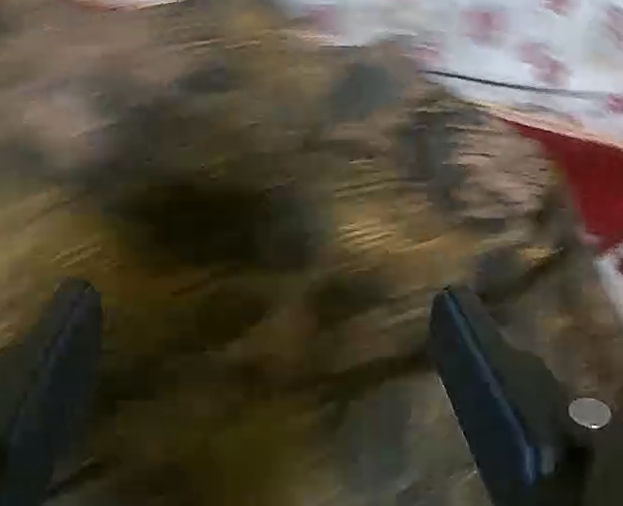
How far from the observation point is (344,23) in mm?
359

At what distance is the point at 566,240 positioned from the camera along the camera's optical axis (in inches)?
11.56

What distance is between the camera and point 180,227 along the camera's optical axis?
9.13 inches

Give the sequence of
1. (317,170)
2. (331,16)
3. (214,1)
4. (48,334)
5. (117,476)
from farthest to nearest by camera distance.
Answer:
(331,16) > (214,1) > (317,170) > (117,476) > (48,334)

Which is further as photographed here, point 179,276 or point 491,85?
point 491,85

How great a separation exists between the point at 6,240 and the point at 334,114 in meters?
0.163

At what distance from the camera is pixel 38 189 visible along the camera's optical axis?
8.36 inches

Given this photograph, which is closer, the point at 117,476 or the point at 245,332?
the point at 117,476

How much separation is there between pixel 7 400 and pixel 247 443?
13.1 cm

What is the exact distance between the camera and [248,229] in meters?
0.241

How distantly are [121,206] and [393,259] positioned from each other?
0.113m

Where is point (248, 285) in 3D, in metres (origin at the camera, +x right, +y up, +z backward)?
(-0.024, -0.013, -0.230)

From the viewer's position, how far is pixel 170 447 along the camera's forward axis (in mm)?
194

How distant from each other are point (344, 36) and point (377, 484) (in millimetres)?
271

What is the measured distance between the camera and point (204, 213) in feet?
0.779

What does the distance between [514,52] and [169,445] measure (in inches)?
13.03

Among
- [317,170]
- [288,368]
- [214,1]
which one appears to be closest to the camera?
[288,368]

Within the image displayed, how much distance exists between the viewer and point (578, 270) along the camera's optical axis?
0.289 meters

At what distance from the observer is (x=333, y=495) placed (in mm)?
203

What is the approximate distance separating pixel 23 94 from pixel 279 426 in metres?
0.164

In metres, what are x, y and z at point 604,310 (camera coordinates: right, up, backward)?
(0.151, -0.035, -0.285)

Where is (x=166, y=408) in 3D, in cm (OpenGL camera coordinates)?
(-4.9, -5.5, -20.0)

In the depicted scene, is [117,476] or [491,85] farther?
[491,85]
